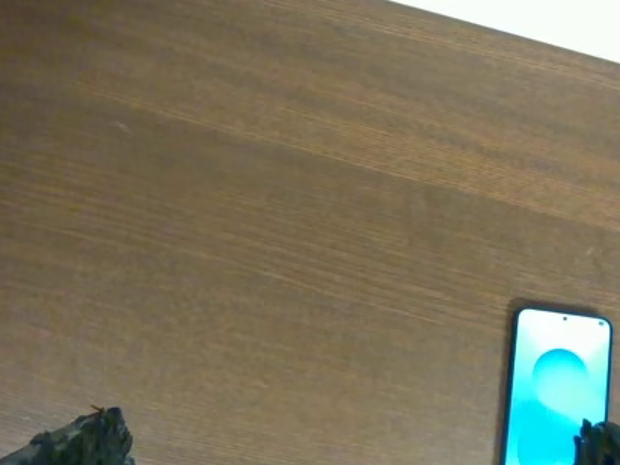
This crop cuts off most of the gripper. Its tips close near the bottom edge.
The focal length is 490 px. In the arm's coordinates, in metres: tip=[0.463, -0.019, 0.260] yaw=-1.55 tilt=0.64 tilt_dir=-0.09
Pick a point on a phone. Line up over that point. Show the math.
Phone: pixel (560, 370)
Spot straight below the gripper: (330, 383)
Gap right in the image: about 0.172 m
Gap up in the image: about 0.009 m
Image right, in the arm's axes = (cos(yaw), sin(yaw)) = (cos(-1.55), sin(-1.55)) = (0.021, -1.000)
Image up, in the arm's axes = (-sin(yaw), cos(yaw)) = (1.000, 0.021)
Move = gap right * image right + gap up * image up = 0.172 * (0.021, -1.000) + 0.009 * (1.000, 0.021) = (0.013, -0.172) m
Target = tip + move = (0.463, -0.019) + (0.013, -0.172) = (0.476, -0.191) m
Distance to move = sqrt(0.013^2 + (-0.172)^2) = 0.172 m
Lined up already (within 0.02 m)? 0.172 >= 0.02, so no
